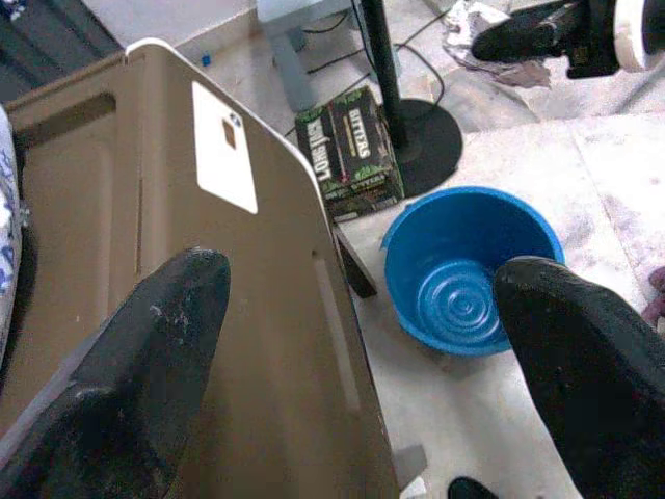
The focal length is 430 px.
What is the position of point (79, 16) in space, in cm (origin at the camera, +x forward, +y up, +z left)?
(106.8, 59.2, 64.5)

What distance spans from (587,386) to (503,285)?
3.3 centimetres

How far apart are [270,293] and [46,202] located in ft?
0.517

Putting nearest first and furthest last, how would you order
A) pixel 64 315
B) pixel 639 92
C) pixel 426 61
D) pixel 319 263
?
1. pixel 64 315
2. pixel 319 263
3. pixel 639 92
4. pixel 426 61

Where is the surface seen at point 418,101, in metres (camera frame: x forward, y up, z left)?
(1.048, 0.367, -0.209)

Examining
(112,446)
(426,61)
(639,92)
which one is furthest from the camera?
(426,61)

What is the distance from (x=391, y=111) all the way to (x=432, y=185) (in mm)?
188

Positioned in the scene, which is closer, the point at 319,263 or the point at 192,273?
the point at 192,273

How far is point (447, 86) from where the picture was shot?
106.7cm

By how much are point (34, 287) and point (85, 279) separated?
0.040 meters

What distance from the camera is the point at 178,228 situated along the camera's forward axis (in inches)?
8.71

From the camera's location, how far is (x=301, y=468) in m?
0.214

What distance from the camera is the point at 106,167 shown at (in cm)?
26.5

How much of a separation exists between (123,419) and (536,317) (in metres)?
0.074

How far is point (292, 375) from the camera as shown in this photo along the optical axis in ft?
0.801

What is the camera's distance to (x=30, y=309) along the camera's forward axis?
0.793 ft

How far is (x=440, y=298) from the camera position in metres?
0.858

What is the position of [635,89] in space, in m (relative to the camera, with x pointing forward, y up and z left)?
(0.935, 0.356, -0.673)

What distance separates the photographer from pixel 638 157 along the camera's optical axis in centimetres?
87.2

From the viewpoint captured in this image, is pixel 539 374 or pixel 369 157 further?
pixel 369 157

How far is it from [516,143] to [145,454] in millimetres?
1033

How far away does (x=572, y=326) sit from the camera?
0.071 meters

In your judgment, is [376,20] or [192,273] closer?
[192,273]
